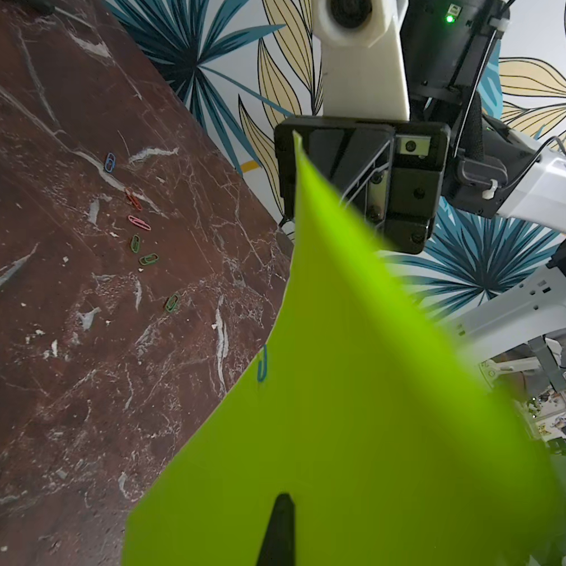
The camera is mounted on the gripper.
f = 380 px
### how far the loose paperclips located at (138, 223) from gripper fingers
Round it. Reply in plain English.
The loose paperclips located at (138, 223) are 0.38m away.

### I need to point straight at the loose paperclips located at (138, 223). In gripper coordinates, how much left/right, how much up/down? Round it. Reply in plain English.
Move the gripper 0.17m to the left and 0.03m down.

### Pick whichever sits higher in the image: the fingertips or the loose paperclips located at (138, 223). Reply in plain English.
In the image, the loose paperclips located at (138, 223) appears higher than the fingertips.

